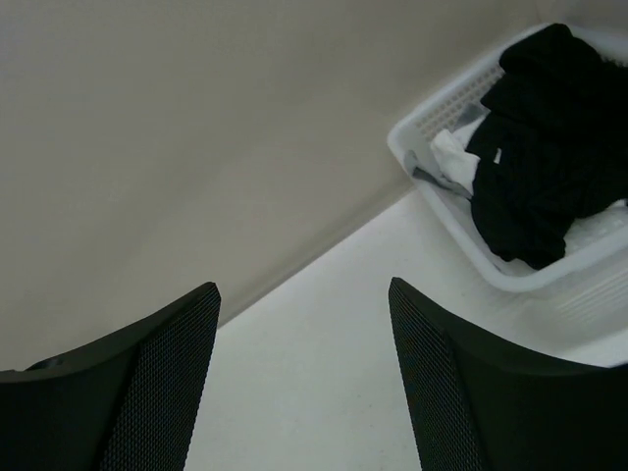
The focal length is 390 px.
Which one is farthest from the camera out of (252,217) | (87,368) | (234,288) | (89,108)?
(234,288)

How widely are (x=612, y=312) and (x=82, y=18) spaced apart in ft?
2.089

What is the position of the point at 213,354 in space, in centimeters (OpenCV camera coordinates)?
(-19.2, 21.7, 72.2)

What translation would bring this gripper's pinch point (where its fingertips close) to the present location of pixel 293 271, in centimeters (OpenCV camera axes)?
(-3.5, 4.0, 56.6)

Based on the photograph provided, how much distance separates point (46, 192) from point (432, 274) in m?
0.560

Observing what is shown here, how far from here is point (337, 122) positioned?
55.8 centimetres

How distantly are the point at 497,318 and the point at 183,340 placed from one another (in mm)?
410

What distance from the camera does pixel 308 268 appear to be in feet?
2.278

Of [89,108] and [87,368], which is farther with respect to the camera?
[89,108]

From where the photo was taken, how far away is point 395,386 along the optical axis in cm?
46.4

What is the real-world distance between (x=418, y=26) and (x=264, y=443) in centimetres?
59.6

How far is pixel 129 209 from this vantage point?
59.1 centimetres

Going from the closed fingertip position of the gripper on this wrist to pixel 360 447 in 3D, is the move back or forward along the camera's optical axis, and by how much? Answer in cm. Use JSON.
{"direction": "forward", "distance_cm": 29.8}

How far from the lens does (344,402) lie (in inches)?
19.44

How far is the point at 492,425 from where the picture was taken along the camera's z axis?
0.204 ft

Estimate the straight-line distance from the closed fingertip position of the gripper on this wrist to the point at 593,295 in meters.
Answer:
0.374

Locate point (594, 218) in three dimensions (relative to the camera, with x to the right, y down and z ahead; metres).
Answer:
(0.290, -0.021, 0.397)

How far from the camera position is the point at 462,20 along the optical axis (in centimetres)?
49.6

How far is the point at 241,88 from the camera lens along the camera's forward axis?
0.506 metres

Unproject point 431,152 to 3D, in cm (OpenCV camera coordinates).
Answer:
(16.3, -12.2, 54.3)

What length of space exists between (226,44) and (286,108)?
0.360 feet

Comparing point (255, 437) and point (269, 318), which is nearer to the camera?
point (255, 437)

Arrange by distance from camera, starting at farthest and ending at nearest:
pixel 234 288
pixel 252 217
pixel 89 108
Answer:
1. pixel 234 288
2. pixel 252 217
3. pixel 89 108

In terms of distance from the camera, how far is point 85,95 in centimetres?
47.8

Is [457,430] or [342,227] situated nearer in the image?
[457,430]

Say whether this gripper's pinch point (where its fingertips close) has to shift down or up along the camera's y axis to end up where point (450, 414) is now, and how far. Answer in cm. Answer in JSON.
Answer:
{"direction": "down", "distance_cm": 1.8}

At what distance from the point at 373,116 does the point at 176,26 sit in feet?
0.925
